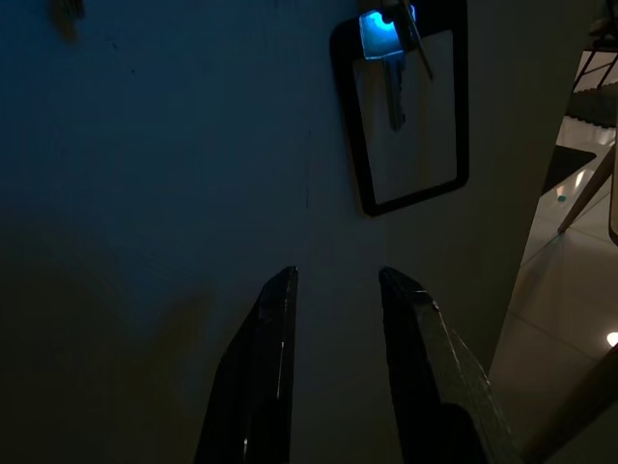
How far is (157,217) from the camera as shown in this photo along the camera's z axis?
0.148 m

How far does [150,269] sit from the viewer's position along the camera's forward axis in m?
0.153

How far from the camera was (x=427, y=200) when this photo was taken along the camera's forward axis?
0.798 feet

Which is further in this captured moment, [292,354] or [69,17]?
[69,17]

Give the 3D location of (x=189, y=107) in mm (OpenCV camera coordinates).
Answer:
(-44, -44, 140)

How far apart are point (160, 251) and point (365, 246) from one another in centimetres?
11.5

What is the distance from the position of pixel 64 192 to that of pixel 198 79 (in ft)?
0.192

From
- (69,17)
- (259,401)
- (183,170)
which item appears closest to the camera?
(259,401)

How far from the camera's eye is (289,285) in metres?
0.097

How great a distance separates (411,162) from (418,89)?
1.52 inches

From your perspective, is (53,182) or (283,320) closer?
(283,320)

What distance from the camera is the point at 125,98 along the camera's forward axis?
12.8 cm

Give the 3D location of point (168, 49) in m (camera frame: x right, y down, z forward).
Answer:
(-0.048, -0.060, 0.130)

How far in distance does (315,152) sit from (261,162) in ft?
0.092

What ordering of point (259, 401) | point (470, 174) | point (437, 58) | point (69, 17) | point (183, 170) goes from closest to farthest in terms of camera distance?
point (259, 401) < point (69, 17) < point (183, 170) < point (437, 58) < point (470, 174)

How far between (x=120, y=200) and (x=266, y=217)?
62 millimetres

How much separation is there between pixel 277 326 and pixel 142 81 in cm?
9.6

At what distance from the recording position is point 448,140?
0.723 ft

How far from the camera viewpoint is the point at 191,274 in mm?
165

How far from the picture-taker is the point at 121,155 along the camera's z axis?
0.133 metres

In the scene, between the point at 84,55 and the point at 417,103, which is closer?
the point at 84,55

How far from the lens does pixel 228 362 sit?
77 millimetres

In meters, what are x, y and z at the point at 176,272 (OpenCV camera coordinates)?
(-0.056, 0.017, 0.160)
